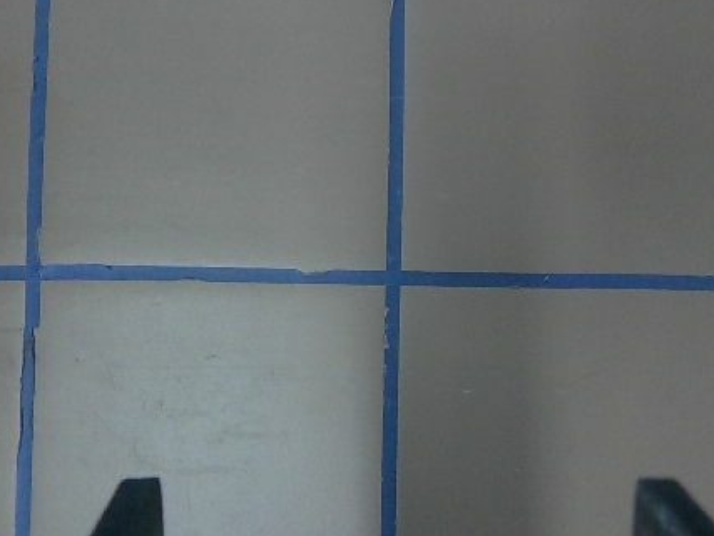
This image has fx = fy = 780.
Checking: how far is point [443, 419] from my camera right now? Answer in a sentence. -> Looking through the camera, point [443, 419] is about 52.0 centimetres away.
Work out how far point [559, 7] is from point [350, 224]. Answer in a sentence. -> The Euclidean distance from point [559, 7] to point [350, 224] measures 20.3 centimetres.
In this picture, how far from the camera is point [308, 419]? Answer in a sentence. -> From the lens, point [308, 419] is about 51.8 centimetres away.
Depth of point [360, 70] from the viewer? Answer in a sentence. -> Point [360, 70] has a depth from the camera of 51.5 centimetres.
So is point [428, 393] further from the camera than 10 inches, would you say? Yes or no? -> yes
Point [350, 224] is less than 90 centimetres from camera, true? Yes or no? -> yes
